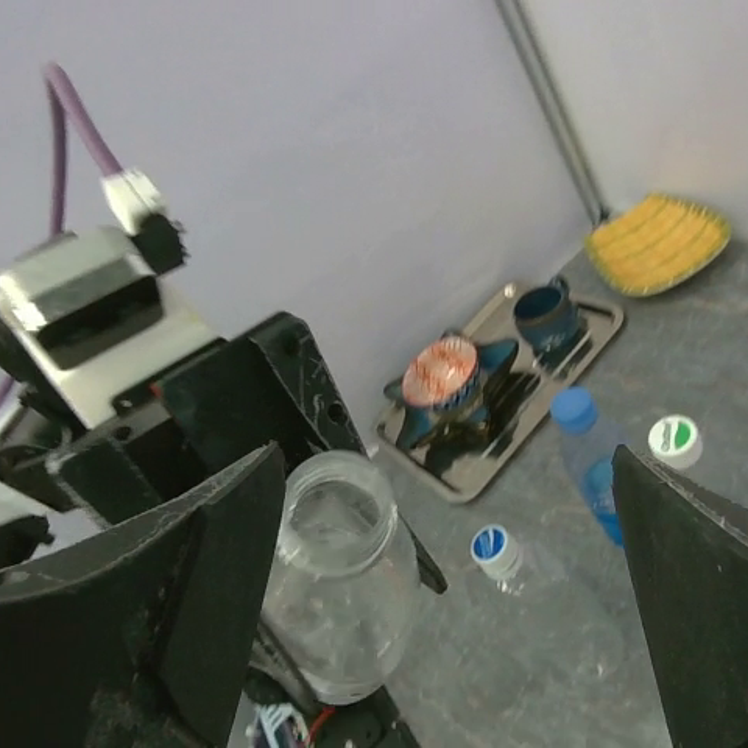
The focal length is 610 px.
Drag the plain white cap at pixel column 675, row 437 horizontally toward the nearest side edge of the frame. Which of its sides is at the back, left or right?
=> left
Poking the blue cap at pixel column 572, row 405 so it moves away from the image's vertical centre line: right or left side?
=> left
